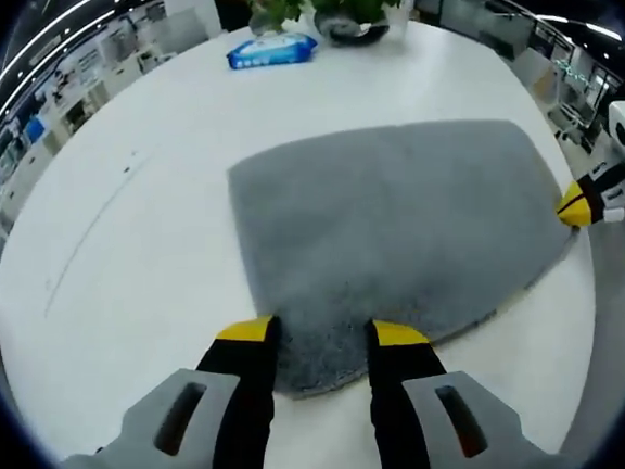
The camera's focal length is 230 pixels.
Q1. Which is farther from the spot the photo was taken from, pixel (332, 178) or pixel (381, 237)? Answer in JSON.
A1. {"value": "pixel (332, 178)"}

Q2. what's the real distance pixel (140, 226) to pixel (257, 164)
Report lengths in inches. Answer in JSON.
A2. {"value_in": 4.9}

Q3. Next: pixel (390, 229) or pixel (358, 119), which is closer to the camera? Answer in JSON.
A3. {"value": "pixel (390, 229)"}

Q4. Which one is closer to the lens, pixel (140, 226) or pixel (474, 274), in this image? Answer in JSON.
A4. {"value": "pixel (474, 274)"}

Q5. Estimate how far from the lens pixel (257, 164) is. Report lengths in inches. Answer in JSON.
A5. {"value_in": 6.9}

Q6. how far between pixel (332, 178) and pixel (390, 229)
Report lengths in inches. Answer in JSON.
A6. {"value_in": 2.2}

